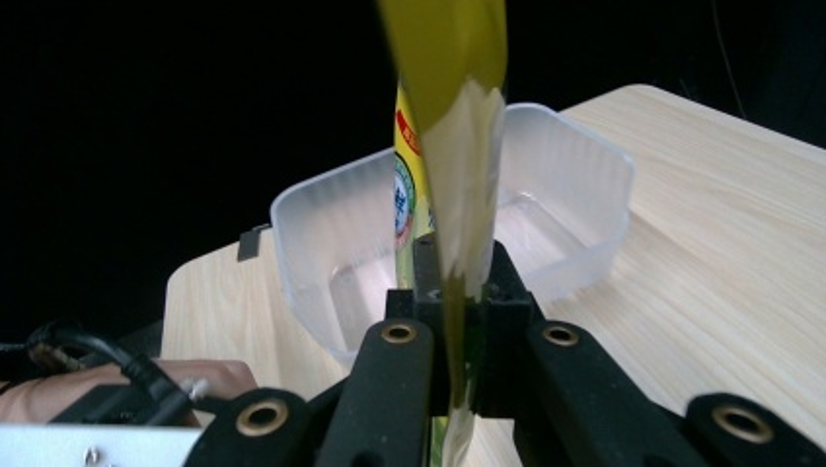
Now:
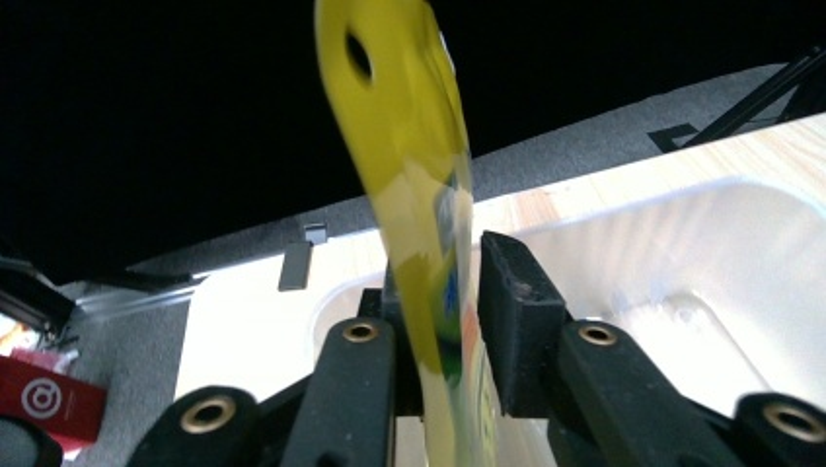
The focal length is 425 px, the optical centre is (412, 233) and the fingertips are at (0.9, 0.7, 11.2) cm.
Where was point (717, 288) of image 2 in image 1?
[541, 189]
